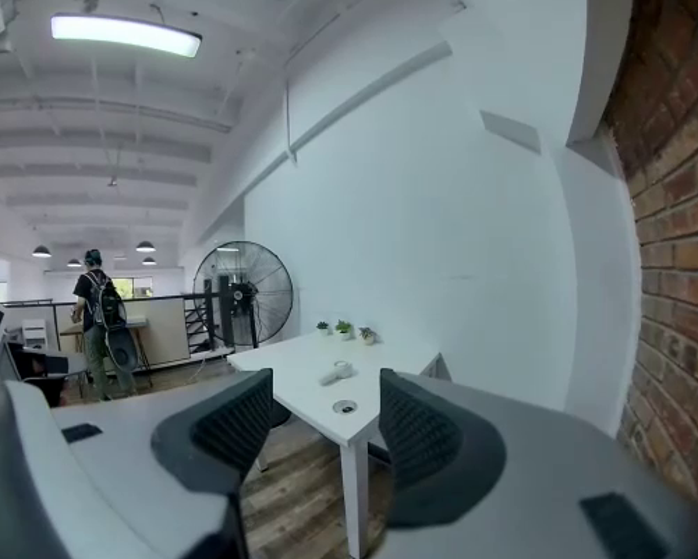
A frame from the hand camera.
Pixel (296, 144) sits 132.1 centimeters from the camera.
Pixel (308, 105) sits 118.9 centimeters from the camera.
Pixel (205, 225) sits 307.6 centimeters from the camera.
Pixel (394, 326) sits 96.0 centimeters from the camera.
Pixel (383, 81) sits 83.8 centimeters from the camera.
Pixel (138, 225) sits 375.0 centimeters from the camera.
